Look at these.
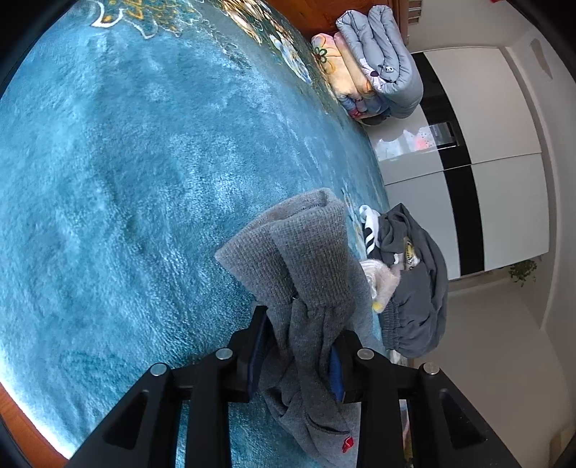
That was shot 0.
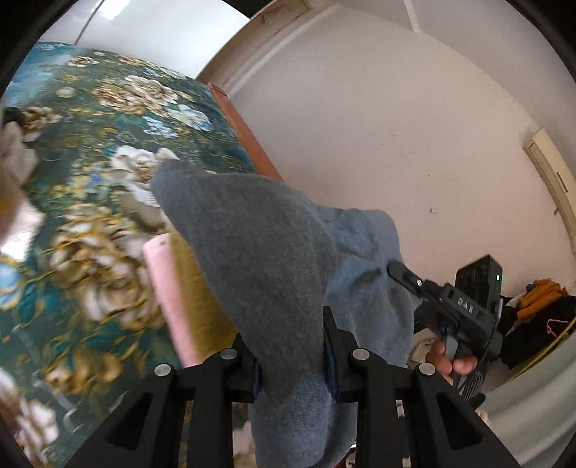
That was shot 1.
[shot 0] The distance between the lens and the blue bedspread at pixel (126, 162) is 0.074m.
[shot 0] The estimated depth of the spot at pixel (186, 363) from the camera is 0.087m.
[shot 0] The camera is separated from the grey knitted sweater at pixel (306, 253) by 0.096m.
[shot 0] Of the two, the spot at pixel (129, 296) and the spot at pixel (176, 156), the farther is the spot at pixel (176, 156).
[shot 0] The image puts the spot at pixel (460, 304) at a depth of 2.688m.
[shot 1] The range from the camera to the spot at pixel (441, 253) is 1.353m.
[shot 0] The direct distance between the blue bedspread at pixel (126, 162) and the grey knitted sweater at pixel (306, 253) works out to 0.094m.
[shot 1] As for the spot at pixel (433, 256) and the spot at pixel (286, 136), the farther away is the spot at pixel (286, 136).
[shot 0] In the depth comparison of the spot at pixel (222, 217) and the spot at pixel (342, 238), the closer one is the spot at pixel (342, 238).
